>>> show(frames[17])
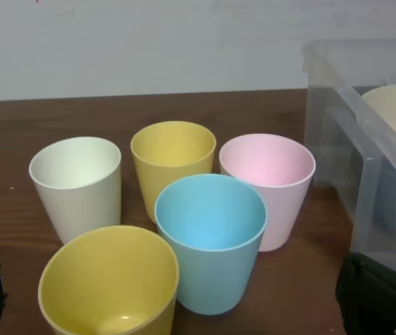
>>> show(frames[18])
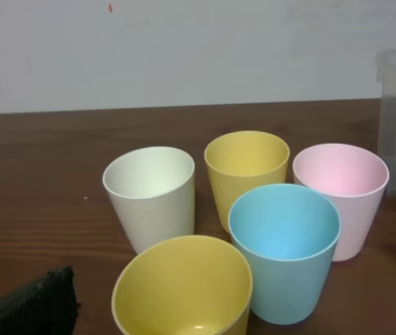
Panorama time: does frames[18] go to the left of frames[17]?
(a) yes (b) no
(a) yes
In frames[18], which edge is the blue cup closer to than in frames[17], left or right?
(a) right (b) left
(a) right
